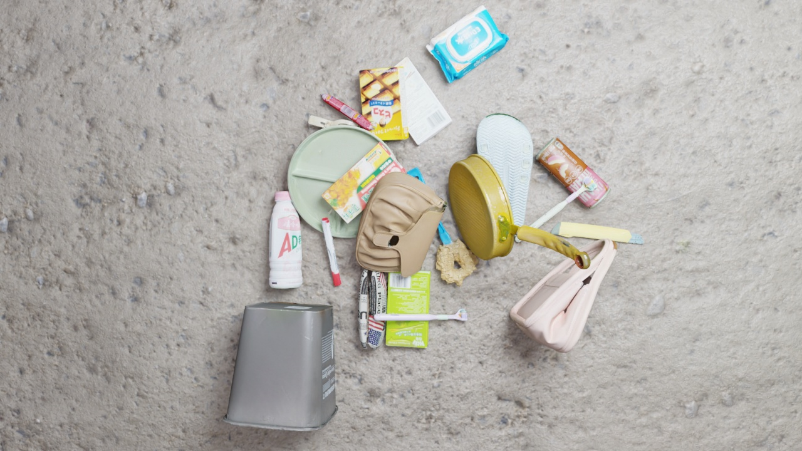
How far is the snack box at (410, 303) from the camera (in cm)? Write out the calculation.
Edges: (418, 271), (415, 348)
Physical size across the line of sight ≈ 15.7 cm
Size in the image = √((418 - 415)² + (348 - 271)²) = 77 px
Focal length ≈ 570 px
Depth = focal length × physical size / size in the image = 570 × 15.7 / 77 = 116.2 cm
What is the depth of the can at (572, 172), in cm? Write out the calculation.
Edges: (544, 146), (601, 200)
Physical size across the line of sight ≈ 14.9 cm
Size in the image = √((601 - 544)² + (200 - 146)²) = 79 px
Depth = focal length × physical size / size in the image = 570 × 14.9 / 79 = 107.5 cm
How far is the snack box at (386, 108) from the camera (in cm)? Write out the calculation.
Edges: (377, 68), (387, 140)
Physical size across the line of sight ≈ 14.4 cm
Size in the image = √((387 - 377)² + (140 - 68)²) = 73 px
Depth = focal length × physical size / size in the image = 570 × 14.4 / 73 = 112.4 cm
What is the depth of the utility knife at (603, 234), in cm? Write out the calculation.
Edges: (552, 228), (641, 237)
Physical size across the line of sight ≈ 17.4 cm
Size in the image = √((641 - 552)² + (237 - 228)²) = 89 px
Depth = focal length × physical size / size in the image = 570 × 17.4 / 89 = 111.4 cm
